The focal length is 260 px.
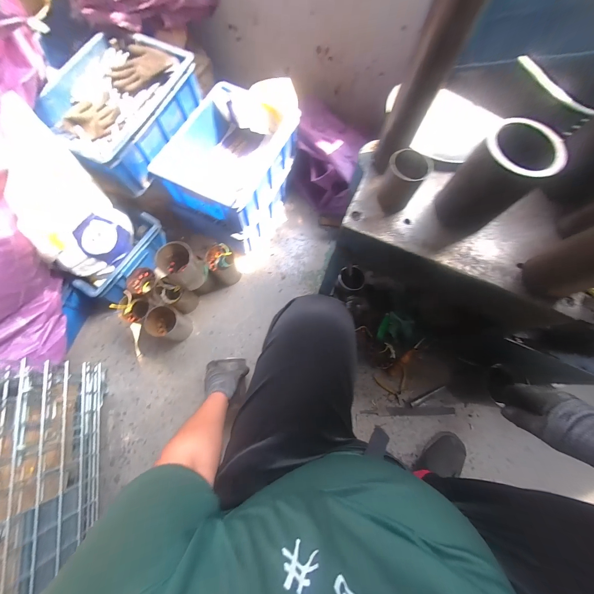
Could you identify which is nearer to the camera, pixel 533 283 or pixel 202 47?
pixel 533 283

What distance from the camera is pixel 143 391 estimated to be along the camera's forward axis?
2.634ft

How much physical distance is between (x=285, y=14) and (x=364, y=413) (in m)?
1.357

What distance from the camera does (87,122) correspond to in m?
0.690

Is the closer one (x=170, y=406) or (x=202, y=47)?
(x=170, y=406)

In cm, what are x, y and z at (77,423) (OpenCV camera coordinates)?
(-55.3, 31.9, 64.8)

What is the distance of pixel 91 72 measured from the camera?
0.725 metres

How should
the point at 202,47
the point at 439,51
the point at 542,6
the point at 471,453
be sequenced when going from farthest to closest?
1. the point at 202,47
2. the point at 471,453
3. the point at 542,6
4. the point at 439,51

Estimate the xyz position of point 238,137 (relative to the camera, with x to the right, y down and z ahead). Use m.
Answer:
(-0.204, -0.552, 0.893)

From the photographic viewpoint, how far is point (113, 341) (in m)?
0.855

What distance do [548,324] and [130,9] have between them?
1.268 meters

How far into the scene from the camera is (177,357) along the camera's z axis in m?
0.839

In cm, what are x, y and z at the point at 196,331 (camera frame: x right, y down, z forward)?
(-33.7, 11.6, 86.7)

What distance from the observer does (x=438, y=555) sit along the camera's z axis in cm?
25.2

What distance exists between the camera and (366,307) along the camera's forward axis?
0.891m

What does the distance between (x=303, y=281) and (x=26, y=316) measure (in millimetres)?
751

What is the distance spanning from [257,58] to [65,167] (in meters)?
0.809

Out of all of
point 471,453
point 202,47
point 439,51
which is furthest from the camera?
point 202,47

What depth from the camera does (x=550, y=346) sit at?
0.665 m

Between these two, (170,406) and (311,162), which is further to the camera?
(311,162)

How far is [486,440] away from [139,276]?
1213 mm

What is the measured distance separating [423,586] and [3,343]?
883 mm

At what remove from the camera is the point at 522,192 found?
405 mm
